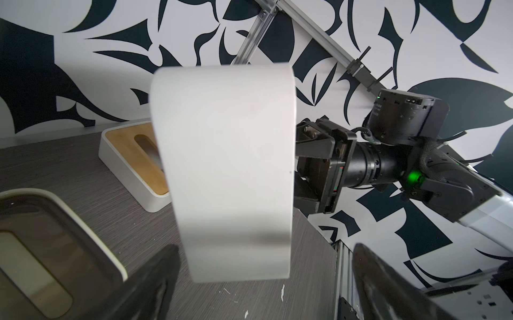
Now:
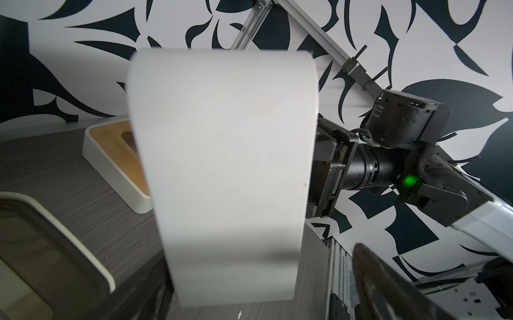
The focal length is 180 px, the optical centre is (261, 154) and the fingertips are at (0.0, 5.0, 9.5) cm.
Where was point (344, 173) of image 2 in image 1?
[344, 170]
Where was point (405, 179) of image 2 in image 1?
[409, 175]
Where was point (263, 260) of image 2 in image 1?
[257, 241]
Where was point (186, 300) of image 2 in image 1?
[197, 275]
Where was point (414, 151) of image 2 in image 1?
[415, 147]
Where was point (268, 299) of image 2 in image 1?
[265, 278]
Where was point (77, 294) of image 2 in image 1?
[94, 285]
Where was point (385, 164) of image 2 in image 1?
[387, 161]
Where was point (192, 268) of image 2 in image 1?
[202, 246]
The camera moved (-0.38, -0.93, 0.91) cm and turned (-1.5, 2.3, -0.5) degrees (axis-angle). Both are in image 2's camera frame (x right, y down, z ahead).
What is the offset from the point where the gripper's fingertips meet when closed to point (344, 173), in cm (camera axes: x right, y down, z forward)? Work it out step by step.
In image 1: (344, 170)
Lens distortion: small
Without the rotation = (344, 170) rotated by (1.5, -2.3, 0.5) degrees = (335, 166)
Shift in x = 335 - 344 = -9 px, too small to triangulate
Depth ≈ 19.5 cm
Right of the camera = (x - centre x) * depth / focal length = (344 - 261) * 19.5 / 180 = 9.0 cm
Down from the camera = (y - centre y) * depth / focal length = (173 - 154) * 19.5 / 180 = 2.1 cm
Offset = (right, down, depth) - fingertips = (9.0, 2.1, 19.5) - (0.0, 5.0, 9.5) = (9.0, -2.9, 10.0) cm
Between the fingers? no
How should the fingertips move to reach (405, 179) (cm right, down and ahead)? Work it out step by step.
In image 1: (409, 175)
Lens distortion: small
Without the rotation = (409, 175) rotated by (1.5, -2.3, 0.5) degrees = (397, 171)
Shift in x = 397 - 405 = -8 px, too small to triangulate
Depth ≈ 22.3 cm
Right of the camera ≈ 18.0 cm
Down from the camera ≈ 2.9 cm
Offset = (right, down, depth) - fingertips = (18.0, 2.9, 22.3) - (0.0, 5.0, 9.5) = (18.0, -2.1, 12.8) cm
Between the fingers? no
